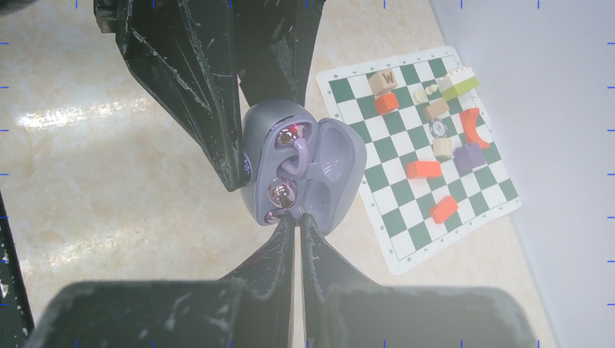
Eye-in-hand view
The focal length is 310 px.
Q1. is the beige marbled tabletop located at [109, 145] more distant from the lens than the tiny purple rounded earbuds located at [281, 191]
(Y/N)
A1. Y

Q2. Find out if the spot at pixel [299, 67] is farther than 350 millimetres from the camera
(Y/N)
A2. N

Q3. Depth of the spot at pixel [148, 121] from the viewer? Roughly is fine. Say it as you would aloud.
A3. Three hundred eighty-three millimetres

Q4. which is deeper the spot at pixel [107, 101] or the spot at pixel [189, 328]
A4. The spot at pixel [107, 101]

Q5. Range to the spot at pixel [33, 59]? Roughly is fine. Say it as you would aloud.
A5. Three hundred fifty-one millimetres

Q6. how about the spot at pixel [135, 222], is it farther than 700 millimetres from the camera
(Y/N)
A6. N

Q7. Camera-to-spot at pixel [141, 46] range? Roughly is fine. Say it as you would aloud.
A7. One hundred thirty-five millimetres

